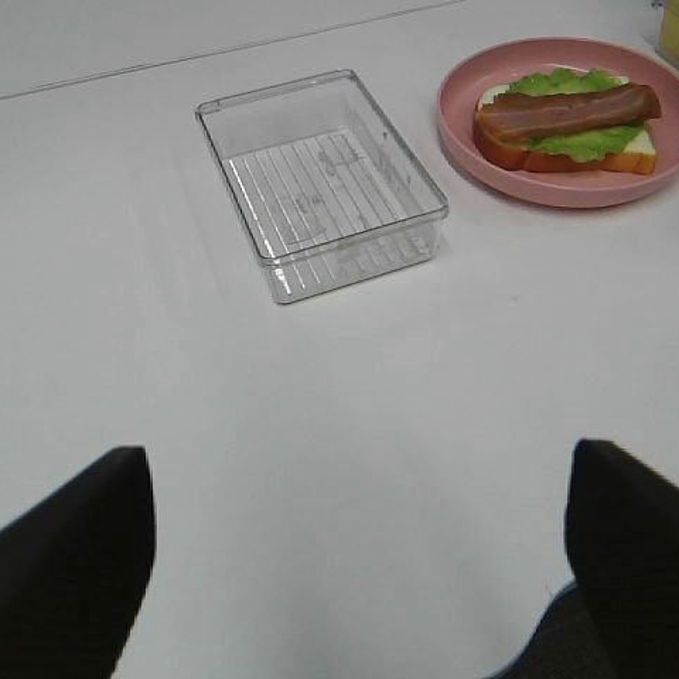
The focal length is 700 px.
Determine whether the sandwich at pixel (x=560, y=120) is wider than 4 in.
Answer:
yes
